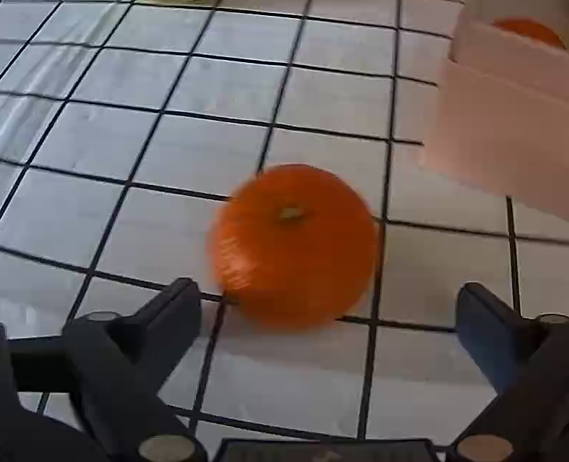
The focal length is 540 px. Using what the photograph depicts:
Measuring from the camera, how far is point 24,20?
0.853 feet

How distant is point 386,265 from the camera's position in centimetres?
17.5

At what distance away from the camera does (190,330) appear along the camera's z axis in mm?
125

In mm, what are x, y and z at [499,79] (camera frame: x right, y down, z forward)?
(66, -46, 152)

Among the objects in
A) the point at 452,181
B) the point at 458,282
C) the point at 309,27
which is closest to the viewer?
the point at 458,282

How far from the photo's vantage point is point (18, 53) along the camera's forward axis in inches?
9.56

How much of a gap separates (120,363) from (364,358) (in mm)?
93

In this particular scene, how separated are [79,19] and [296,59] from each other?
12.4 centimetres

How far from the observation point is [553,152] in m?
0.163

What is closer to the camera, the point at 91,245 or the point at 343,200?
the point at 343,200

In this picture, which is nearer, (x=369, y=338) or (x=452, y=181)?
(x=369, y=338)

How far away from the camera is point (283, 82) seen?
226 mm

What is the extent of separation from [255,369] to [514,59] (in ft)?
0.394

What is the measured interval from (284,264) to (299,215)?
13mm

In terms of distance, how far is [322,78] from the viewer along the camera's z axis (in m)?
0.227

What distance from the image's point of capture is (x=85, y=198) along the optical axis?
7.52 inches

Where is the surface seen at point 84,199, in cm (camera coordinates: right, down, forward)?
(-7.5, -1.0, 19.1)

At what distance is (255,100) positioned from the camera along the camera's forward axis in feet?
0.718

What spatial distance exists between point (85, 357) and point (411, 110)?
0.173 meters

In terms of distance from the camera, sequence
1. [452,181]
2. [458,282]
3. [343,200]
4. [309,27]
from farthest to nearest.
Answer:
[309,27]
[452,181]
[458,282]
[343,200]

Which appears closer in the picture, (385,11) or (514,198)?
(514,198)

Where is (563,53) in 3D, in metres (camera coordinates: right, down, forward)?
(0.082, -0.050, 0.137)

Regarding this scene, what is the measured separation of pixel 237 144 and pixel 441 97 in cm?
8.0
